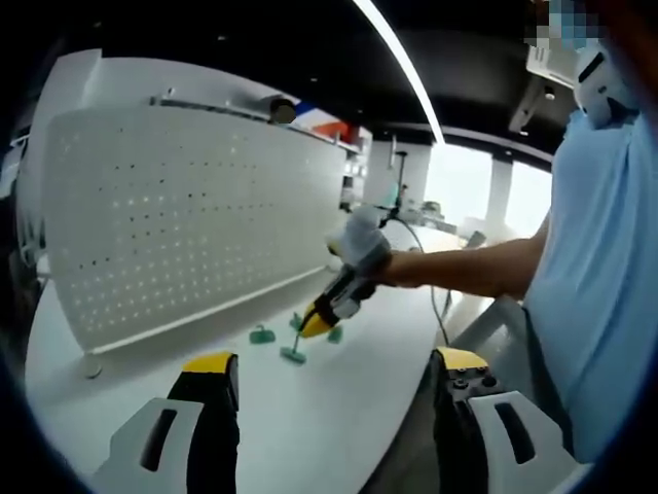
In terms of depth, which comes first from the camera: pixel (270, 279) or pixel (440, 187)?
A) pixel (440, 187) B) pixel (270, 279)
B
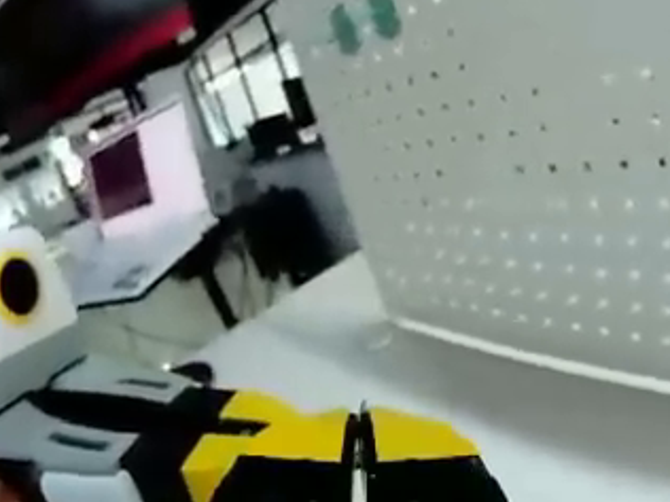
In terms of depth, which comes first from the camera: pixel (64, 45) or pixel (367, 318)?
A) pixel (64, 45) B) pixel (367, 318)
B
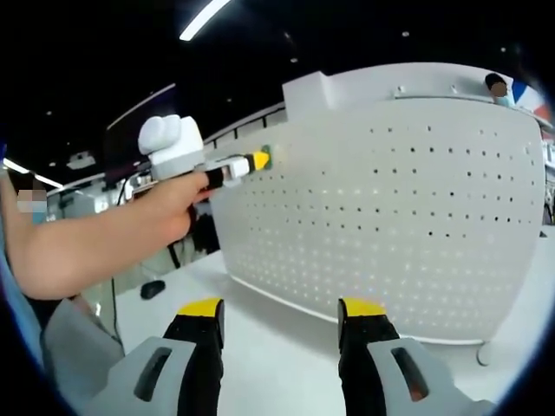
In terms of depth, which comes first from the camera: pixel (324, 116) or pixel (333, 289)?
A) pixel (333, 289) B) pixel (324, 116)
B
